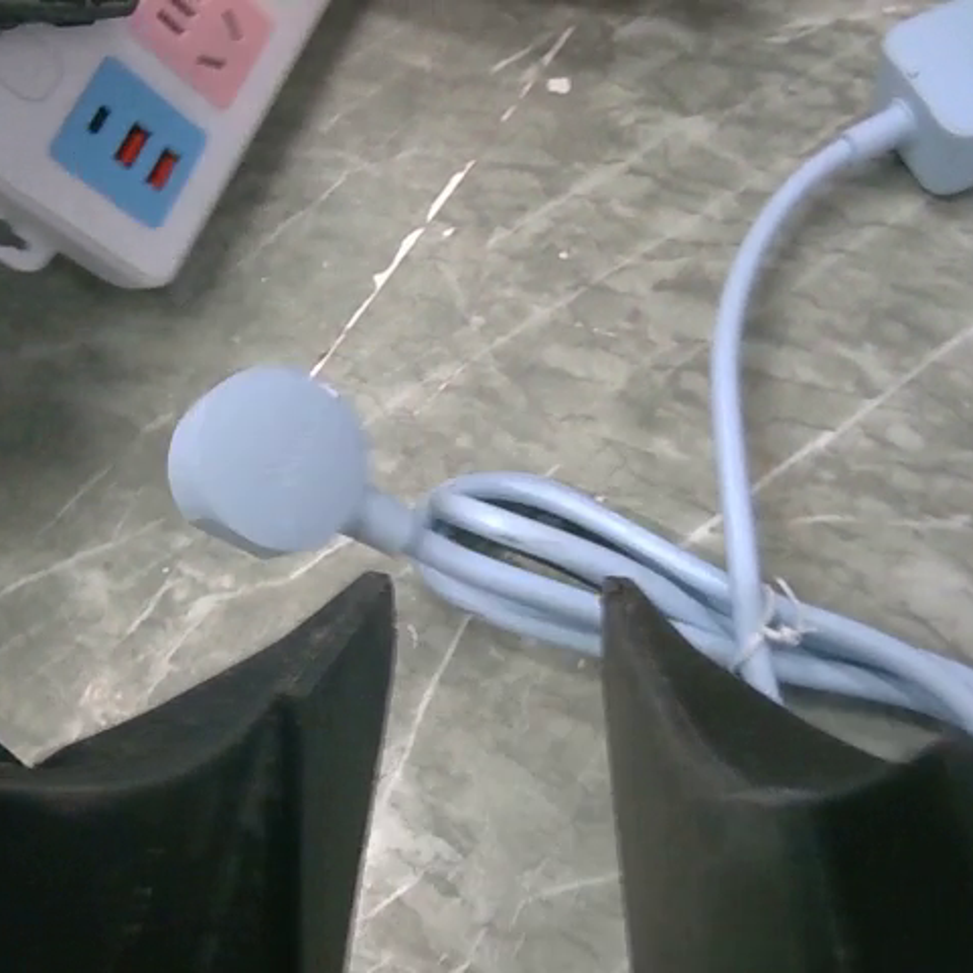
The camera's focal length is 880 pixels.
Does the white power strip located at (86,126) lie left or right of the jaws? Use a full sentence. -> Measured against the claw, the white power strip located at (86,126) lies left.
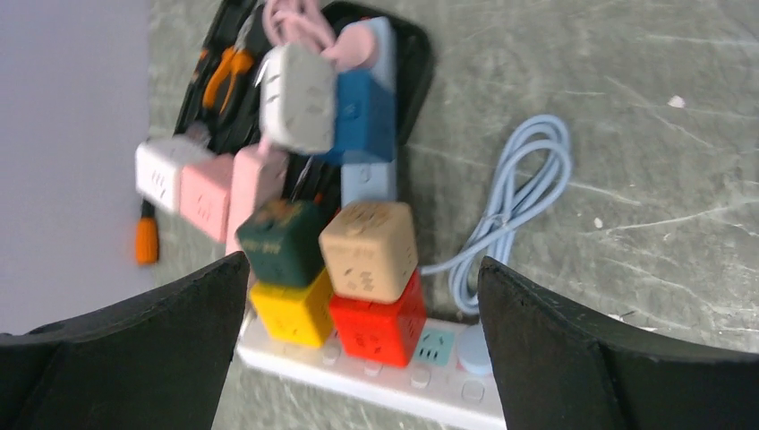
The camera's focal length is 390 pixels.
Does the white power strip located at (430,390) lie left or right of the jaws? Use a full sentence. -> Measured against the claw, the white power strip located at (430,390) lies right.
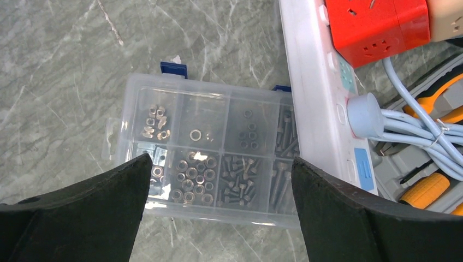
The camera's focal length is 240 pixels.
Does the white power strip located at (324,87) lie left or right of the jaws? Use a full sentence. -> Measured against the claw, the white power strip located at (324,87) lies right.
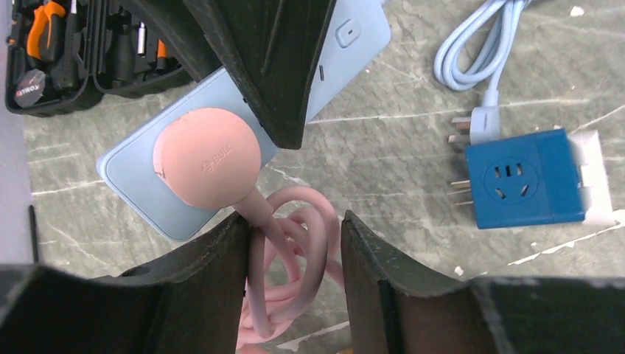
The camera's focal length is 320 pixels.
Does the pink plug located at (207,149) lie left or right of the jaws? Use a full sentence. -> Measured against the claw, the pink plug located at (207,149) lies left.
